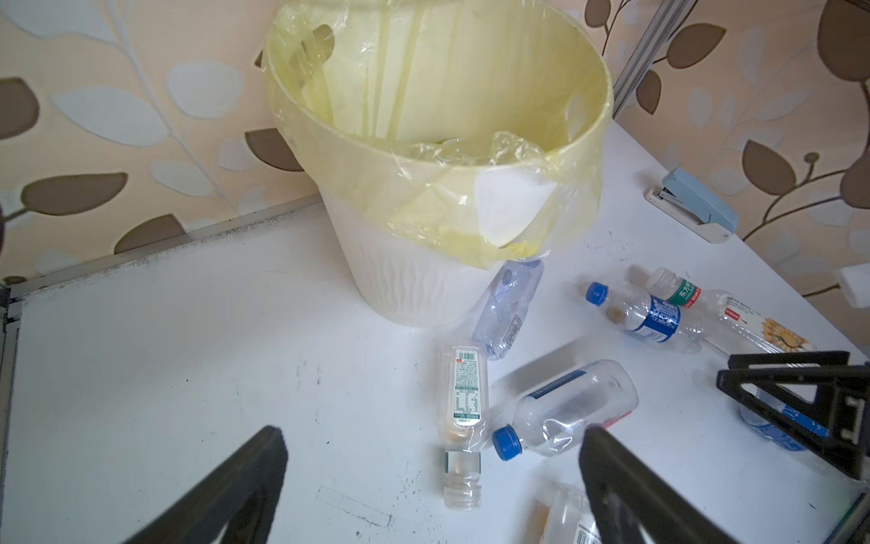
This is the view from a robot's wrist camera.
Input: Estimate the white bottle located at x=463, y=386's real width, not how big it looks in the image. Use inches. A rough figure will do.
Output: 2
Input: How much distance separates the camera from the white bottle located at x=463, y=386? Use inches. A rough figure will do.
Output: 14
